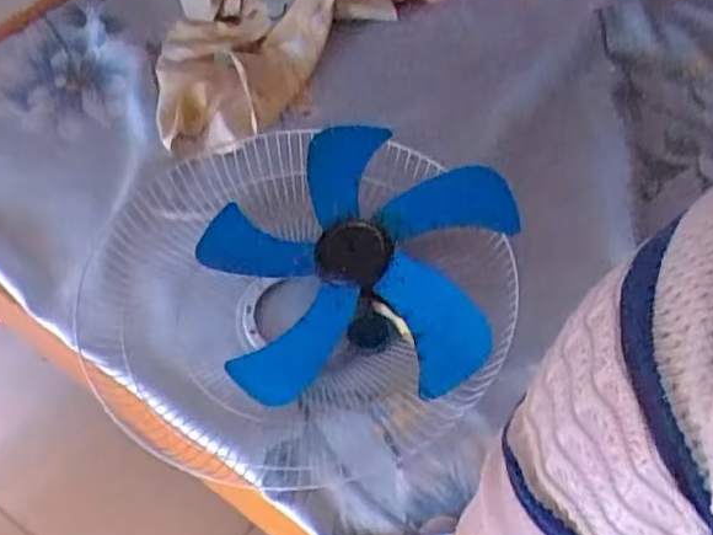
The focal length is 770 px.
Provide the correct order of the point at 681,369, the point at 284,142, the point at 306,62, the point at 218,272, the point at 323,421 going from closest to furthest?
the point at 681,369 → the point at 323,421 → the point at 218,272 → the point at 284,142 → the point at 306,62

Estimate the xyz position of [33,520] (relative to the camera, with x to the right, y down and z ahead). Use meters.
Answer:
(-0.455, 0.357, 1.087)

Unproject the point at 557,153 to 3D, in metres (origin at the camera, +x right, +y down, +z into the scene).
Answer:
(0.275, -0.157, 1.048)

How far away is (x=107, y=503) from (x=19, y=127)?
21.19 inches

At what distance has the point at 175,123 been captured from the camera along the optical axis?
3.015 feet

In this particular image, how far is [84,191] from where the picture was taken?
38.19 inches

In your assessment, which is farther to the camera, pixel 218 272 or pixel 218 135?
pixel 218 135

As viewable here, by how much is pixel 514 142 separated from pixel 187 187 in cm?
43.3

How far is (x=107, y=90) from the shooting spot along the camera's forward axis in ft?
3.425

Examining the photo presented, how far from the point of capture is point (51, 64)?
1066 mm

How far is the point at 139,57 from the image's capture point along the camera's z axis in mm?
1042

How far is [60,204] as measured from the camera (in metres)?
0.955

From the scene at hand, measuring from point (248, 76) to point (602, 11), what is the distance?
1.576 feet

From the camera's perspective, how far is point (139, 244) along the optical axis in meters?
0.822

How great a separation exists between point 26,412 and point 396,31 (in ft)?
3.029

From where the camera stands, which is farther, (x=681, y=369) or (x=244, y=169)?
(x=244, y=169)

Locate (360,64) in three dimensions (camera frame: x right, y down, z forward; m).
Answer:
(0.005, -0.255, 0.963)

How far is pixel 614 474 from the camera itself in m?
0.240

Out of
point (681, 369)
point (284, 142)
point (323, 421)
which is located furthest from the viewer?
point (284, 142)

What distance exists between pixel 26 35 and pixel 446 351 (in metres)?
0.711

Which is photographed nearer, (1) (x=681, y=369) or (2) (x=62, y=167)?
(1) (x=681, y=369)

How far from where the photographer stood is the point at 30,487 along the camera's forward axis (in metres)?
1.070

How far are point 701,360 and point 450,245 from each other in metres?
0.561
